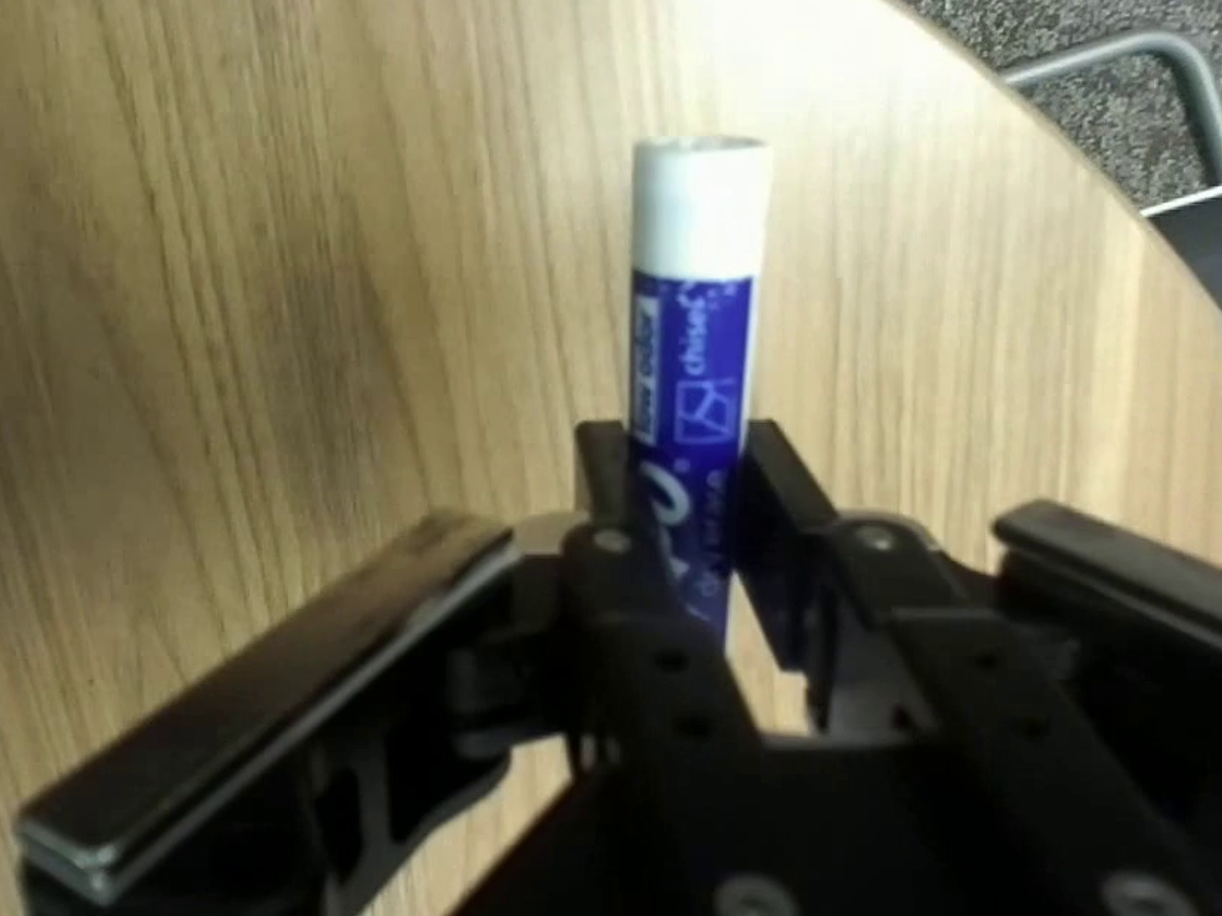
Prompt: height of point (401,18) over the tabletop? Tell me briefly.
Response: Its height is 0 millimeters.

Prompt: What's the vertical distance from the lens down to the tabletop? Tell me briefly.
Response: The camera is at 266 millimeters.

